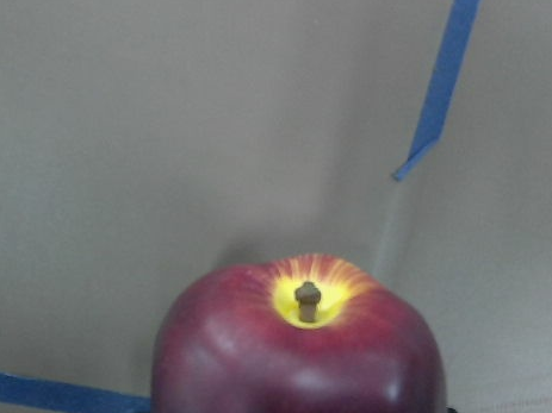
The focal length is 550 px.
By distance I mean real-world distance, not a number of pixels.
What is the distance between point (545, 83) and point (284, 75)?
10.5 centimetres

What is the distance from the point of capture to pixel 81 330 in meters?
0.183

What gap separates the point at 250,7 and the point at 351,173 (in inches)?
2.66

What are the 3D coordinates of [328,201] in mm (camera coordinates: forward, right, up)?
(203, 19, 2)

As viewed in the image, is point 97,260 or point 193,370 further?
point 97,260

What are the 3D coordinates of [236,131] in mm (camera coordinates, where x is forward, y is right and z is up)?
(193, -14, 26)

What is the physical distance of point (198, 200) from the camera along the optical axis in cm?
19.1

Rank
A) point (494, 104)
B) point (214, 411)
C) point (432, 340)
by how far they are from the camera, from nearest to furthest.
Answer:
point (214, 411) < point (432, 340) < point (494, 104)

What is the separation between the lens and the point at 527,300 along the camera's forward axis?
225 millimetres

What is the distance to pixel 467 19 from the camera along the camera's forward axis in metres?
0.213

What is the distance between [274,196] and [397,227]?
49 millimetres

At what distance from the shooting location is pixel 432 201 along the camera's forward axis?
21.3 centimetres

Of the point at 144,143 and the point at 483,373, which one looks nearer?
the point at 144,143

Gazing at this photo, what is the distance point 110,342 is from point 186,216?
0.051 metres

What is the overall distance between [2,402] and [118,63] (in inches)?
4.72

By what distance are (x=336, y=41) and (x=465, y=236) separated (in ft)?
0.291

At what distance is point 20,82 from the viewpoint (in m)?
0.176

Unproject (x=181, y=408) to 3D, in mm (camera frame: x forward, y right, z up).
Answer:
(136, -24, -51)

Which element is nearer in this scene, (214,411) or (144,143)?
(214,411)

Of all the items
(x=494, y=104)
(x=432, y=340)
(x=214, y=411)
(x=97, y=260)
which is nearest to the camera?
(x=214, y=411)

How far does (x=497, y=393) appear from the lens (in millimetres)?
224

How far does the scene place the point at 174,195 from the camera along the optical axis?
189mm

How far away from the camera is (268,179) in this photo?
197 mm
